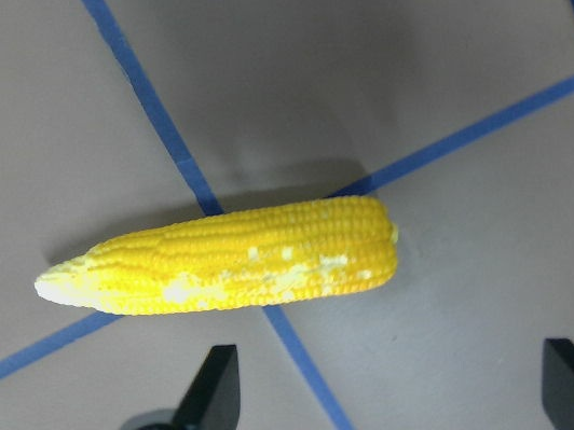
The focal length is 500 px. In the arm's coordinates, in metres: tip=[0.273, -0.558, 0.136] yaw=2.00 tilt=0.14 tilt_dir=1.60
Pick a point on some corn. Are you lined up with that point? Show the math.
Corn: pixel (300, 251)
Where the gripper would land: (351, 259)
Error right in the picture ≈ -0.025 m
Error up in the picture ≈ 0.006 m
Picture right, in the arm's axes = (cos(yaw), sin(yaw)) = (cos(2.00), sin(2.00)) = (-0.416, 0.909)
Picture up, in the arm's axes = (-sin(yaw), cos(yaw)) = (-0.909, -0.416)
Move = error right × picture right + error up × picture up = -0.025 × (-0.416, 0.909) + 0.006 × (-0.909, -0.416) = (0.005, -0.025) m
Target = tip + move = (0.273, -0.558) + (0.005, -0.025) = (0.278, -0.583) m
Length of the move = √(0.005² + (-0.025)²) = 0.025 m
Lined up (within 0.02 m)? 0.025 ≥ 0.02, so no
